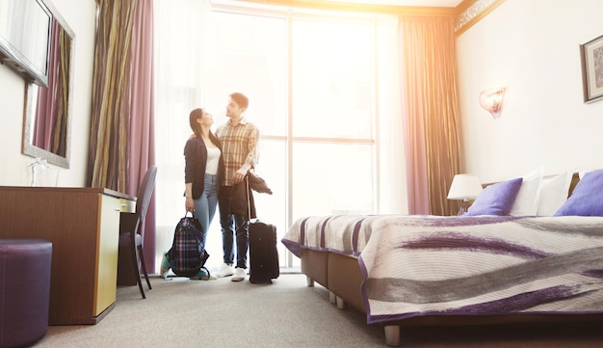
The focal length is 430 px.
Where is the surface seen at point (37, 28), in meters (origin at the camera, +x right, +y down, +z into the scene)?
(-1.52, -0.84, 2.49)

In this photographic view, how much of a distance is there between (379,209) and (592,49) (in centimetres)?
247

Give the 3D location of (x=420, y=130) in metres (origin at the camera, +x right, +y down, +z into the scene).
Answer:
(1.32, -0.48, 4.79)

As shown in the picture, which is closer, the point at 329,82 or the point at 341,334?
the point at 341,334

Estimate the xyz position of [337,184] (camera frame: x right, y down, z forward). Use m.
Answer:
(0.41, 0.12, 4.93)

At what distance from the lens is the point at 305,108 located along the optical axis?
4934 mm

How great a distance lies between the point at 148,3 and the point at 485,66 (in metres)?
3.47

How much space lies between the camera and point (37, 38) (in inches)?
97.9

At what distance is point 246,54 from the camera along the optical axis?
4879mm

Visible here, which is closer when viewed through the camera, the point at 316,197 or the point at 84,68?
the point at 84,68

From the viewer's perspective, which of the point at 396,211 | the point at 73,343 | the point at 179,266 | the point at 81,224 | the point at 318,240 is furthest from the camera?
the point at 396,211

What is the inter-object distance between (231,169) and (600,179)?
8.68 ft

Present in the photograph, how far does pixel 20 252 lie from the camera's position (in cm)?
159

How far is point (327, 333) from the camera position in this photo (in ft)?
6.08

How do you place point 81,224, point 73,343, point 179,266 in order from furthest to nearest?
point 179,266, point 81,224, point 73,343

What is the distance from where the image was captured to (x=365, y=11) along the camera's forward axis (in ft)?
16.0

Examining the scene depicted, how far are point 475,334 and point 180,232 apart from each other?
2.34m

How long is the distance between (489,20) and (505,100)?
88 centimetres

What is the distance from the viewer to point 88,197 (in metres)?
2.04

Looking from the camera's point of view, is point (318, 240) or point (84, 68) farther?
point (84, 68)

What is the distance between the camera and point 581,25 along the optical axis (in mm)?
3221

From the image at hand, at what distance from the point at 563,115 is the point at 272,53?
2989 millimetres

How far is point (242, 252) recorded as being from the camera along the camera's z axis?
11.7ft
